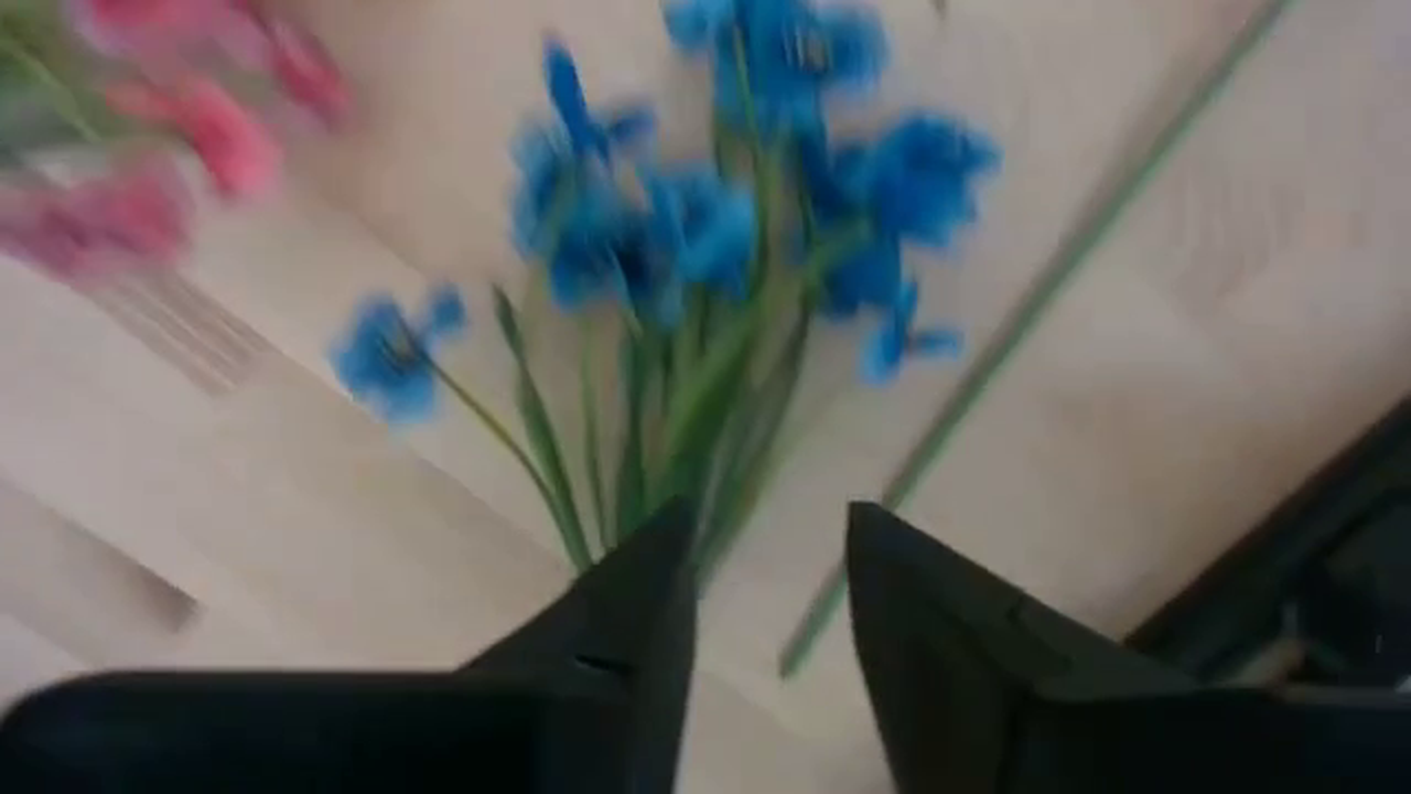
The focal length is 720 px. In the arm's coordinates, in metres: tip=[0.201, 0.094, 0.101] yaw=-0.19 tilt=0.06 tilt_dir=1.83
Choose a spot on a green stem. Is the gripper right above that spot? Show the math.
Green stem: pixel (1074, 252)
Spot straight below the gripper: (755, 358)
Error right in the image ≈ 0.095 m
Error up in the image ≈ 0.030 m
Image right, in the arm's axes = (cos(yaw), sin(yaw)) = (cos(-0.19), sin(-0.19)) = (0.982, -0.189)
Image up, in the arm's axes = (-sin(yaw), cos(yaw)) = (0.189, 0.982)
Move = error right × image right + error up × image up = 0.095 × (0.982, -0.189) + 0.030 × (0.189, 0.982) = (0.099, 0.012) m
New position = tip + move = (0.201, 0.094) + (0.099, 0.012) = (0.300, 0.106) m
Length of the move = √(0.099² + 0.012²) = 0.100 m
Lined up (within 0.02 m)? 0.100 ≥ 0.02, so no
